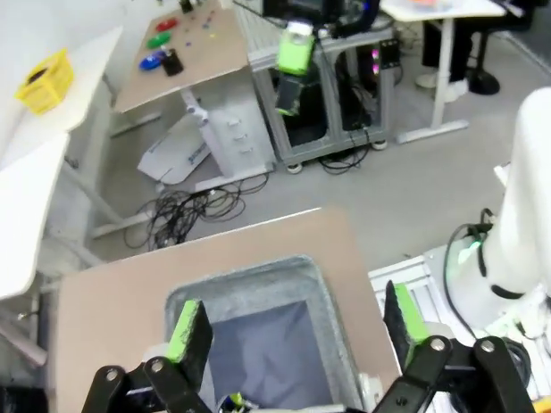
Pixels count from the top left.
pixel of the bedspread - No bedspread visible.
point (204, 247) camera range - 21.7 inches.
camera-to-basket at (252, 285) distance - 18.3 inches.
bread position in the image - Not in frame.
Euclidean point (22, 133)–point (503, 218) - 72.6 inches.
